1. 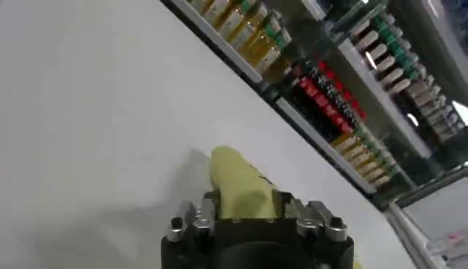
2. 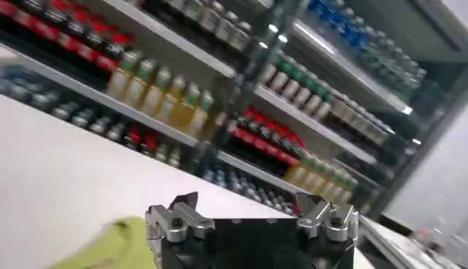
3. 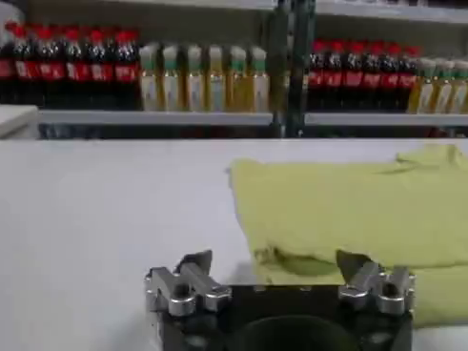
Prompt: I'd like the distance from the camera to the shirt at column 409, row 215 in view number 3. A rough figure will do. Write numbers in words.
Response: thirty-five centimetres

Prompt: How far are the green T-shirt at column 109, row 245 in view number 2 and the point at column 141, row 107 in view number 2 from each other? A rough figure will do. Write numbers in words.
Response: eighty-two centimetres

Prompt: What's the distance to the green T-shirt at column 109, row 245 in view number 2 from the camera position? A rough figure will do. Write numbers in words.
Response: thirty-one centimetres

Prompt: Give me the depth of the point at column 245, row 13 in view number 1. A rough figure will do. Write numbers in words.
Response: ninety-eight centimetres

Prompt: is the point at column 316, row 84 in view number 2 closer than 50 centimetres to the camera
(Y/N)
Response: N

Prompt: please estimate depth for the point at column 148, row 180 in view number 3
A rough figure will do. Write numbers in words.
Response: forty-two centimetres

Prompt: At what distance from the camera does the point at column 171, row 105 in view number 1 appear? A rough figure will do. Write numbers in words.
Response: twenty-eight centimetres

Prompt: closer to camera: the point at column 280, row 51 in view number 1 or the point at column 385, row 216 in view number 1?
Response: the point at column 280, row 51 in view number 1

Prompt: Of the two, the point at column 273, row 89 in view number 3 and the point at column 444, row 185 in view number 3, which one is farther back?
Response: the point at column 273, row 89 in view number 3

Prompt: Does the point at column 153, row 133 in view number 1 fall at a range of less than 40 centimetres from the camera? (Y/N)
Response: Y

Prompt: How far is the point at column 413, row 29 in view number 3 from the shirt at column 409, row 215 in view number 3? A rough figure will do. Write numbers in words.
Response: one hundred thirty-three centimetres

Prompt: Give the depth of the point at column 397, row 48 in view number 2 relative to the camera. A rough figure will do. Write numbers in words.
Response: one hundred thirty-six centimetres

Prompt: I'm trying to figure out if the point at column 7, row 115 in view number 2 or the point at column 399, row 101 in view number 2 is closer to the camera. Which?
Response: the point at column 7, row 115 in view number 2

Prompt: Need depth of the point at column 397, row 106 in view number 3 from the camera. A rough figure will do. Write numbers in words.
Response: one hundred fourteen centimetres

